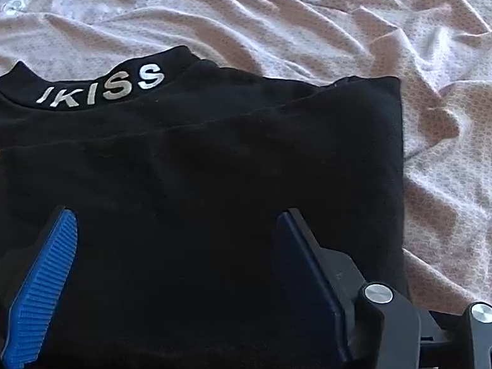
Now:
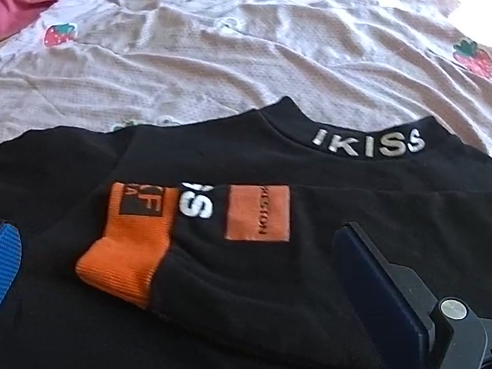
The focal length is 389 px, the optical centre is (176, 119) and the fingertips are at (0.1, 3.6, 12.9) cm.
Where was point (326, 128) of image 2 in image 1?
[55, 85]
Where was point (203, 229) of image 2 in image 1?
out of view
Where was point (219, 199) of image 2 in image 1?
out of view
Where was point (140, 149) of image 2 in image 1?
out of view
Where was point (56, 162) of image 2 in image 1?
out of view
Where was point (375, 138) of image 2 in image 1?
[100, 83]
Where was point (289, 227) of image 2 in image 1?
out of view
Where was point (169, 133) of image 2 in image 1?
out of view
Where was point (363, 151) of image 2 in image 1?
[85, 100]
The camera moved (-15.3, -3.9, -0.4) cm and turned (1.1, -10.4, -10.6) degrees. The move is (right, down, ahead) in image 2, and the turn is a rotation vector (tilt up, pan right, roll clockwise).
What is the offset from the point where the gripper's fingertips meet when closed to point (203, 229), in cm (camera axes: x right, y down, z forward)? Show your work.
In image 1: out of view, so can't triangulate
Estimated depth ~ 24.9 cm
Right of the camera ~ 1.8 cm
Down from the camera ~ 7.3 cm
Offset = (right, down, depth) - fingertips = (1.8, 7.3, 24.9) - (0.1, 3.6, 12.9) = (1.7, 3.7, 12.0) cm
If I closed now, would that point be between the fingertips? no
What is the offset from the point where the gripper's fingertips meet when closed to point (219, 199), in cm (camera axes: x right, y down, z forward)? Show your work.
In image 1: out of view, so can't triangulate
Estimated depth ~ 26.0 cm
Right of the camera ~ 2.9 cm
Down from the camera ~ 5.5 cm
Offset = (right, down, depth) - fingertips = (2.9, 5.5, 26.0) - (0.1, 3.6, 12.9) = (2.8, 1.9, 13.1) cm
If I closed now, would that point be between the fingertips? no
